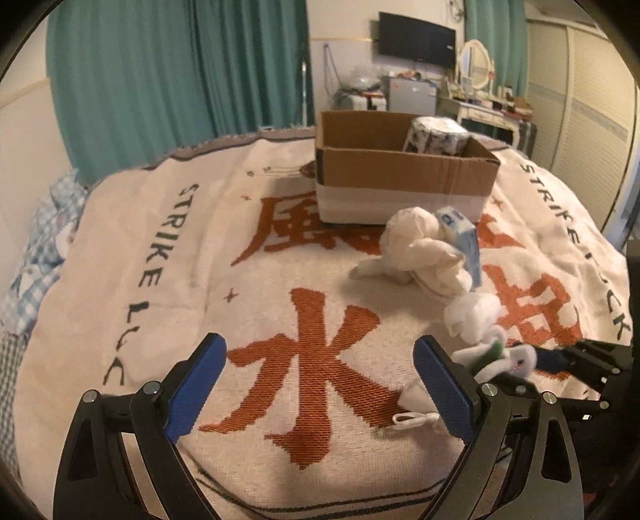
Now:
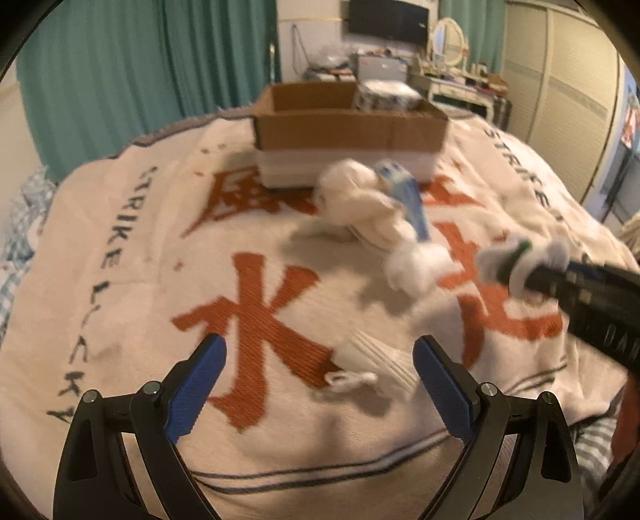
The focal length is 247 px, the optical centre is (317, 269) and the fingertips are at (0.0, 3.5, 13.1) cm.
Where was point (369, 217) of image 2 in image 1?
[432, 265]
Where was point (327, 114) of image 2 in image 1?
[392, 154]
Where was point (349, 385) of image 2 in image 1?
[413, 424]
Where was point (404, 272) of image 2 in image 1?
[465, 322]
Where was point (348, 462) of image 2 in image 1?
[404, 491]
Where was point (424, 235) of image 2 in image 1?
[478, 282]
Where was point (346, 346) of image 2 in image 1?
[409, 389]
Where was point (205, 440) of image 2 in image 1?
[266, 476]
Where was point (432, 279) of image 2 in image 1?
[487, 328]
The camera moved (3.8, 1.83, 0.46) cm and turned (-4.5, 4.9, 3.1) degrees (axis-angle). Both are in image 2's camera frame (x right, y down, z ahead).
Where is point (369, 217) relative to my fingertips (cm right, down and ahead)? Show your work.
Match in image 1: (432, 265)
Lens distortion: too large to triangulate
Depth: about 19.5 cm
Right of the camera: about 4.3 cm
Down from the camera: about -4.2 cm
From the fingertips = (right, down, depth) - fingertips = (4.3, -4.2, 19.5) - (0.0, 3.5, 13.1) = (4.3, -7.7, 6.4) cm
If I closed now, would that point be between the fingertips? no
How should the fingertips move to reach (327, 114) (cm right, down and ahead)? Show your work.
Match in image 1: (392, 154)
Lens distortion: too large to triangulate
Depth: about 20.0 cm
Right of the camera: about 0.9 cm
Down from the camera: about -14.6 cm
From the fingertips = (right, down, depth) - fingertips = (0.9, -14.6, 20.0) - (0.0, 3.5, 13.1) = (0.9, -18.1, 6.9) cm
If I closed now, would that point be between the fingertips? no
